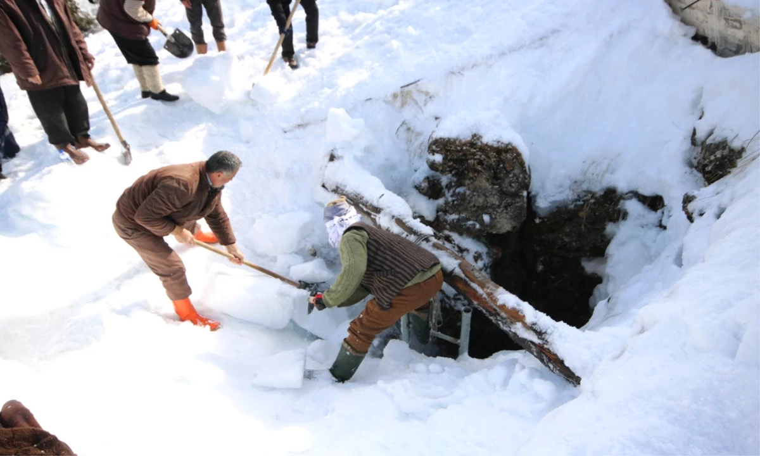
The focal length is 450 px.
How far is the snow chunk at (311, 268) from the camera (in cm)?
402.7
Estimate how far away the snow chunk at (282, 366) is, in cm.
311.1
